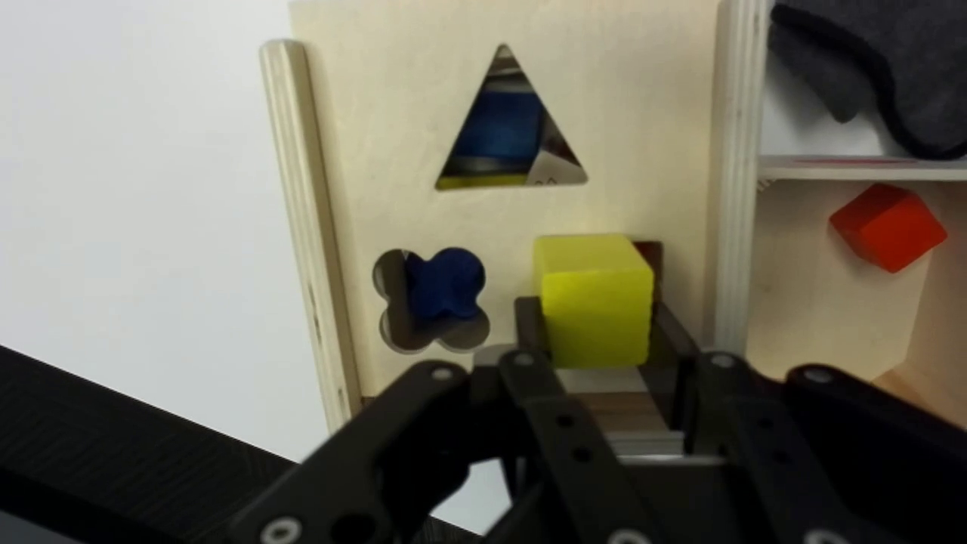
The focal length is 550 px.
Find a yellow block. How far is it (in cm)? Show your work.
Pixel: (597, 305)
Endpoints: (592, 234), (597, 368)
Apparent size = √((597 − 592)² + (368 − 234)²) = 134 px
Physical size ≈ 4.1 cm
Depth = focal length × physical size ÷ apparent size = 550 × 4.1 ÷ 134 = 16.8 cm
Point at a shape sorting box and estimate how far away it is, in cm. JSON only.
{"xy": [642, 112], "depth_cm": 16.5}
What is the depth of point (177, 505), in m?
1.85
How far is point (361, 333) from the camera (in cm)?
19.5
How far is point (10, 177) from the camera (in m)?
0.34
